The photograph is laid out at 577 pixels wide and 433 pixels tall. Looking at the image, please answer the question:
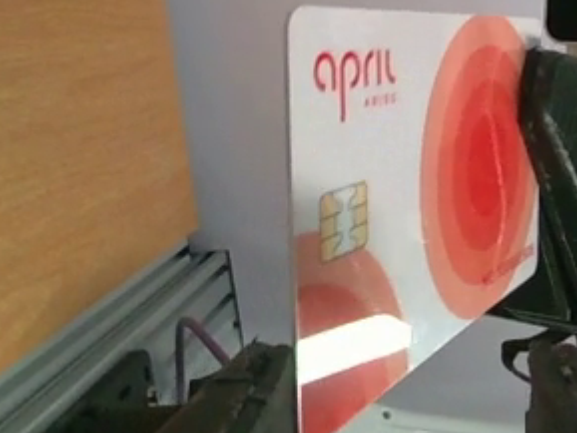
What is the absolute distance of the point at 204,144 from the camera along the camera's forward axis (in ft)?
2.512

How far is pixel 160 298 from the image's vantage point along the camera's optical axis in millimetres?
654

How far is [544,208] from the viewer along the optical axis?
16.6cm

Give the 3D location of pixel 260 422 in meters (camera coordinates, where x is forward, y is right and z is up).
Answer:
(0.085, -0.002, -0.021)

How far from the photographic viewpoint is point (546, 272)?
18.2 centimetres

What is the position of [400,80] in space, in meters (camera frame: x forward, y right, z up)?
(0.108, 0.016, 0.019)

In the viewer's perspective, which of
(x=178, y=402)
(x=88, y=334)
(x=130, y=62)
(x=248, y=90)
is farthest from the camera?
(x=248, y=90)

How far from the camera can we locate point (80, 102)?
549 mm

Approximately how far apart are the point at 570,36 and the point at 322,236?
162mm

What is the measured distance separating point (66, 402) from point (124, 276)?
113 mm

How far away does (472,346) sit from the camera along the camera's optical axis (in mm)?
757

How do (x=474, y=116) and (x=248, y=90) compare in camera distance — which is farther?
(x=248, y=90)

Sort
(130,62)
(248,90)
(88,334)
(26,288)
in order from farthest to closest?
1. (248,90)
2. (130,62)
3. (88,334)
4. (26,288)

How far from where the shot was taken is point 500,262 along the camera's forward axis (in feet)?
0.489

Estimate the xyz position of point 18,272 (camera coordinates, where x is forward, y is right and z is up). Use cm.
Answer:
(47.2, -14.9, -2.9)

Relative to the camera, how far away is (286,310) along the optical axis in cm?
80.2

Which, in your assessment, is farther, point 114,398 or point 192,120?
point 192,120

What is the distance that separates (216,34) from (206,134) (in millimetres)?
96

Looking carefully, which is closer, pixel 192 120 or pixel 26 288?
pixel 26 288

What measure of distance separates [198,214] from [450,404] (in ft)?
1.007

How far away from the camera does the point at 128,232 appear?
1.987ft

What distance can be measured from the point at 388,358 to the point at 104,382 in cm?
45.6
